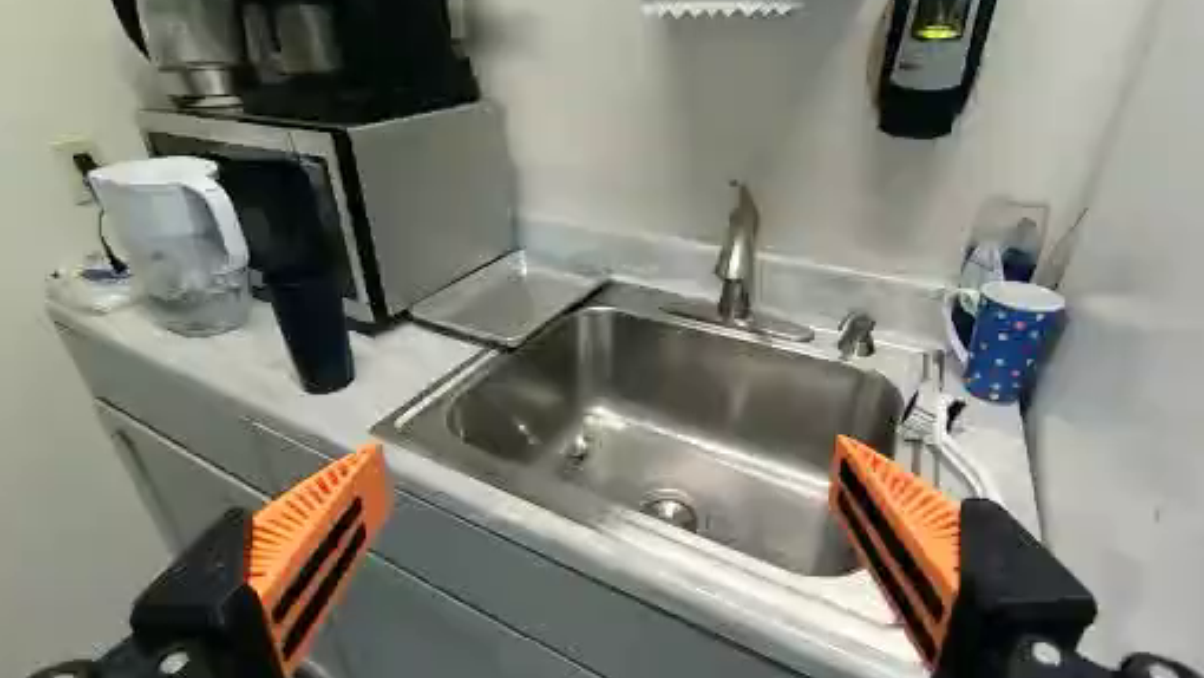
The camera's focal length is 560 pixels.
Input: If the blue dotted cup were exchanged with the dark tumbler, would the blue dotted cup have to travel leftward in the camera's view? Answer in JSON.
Output: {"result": "yes"}
Input: To shrink the gap between the blue dotted cup and the dark tumbler, which way in the picture should the blue dotted cup be slid, right or left? Answer in JSON.
Output: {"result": "left"}
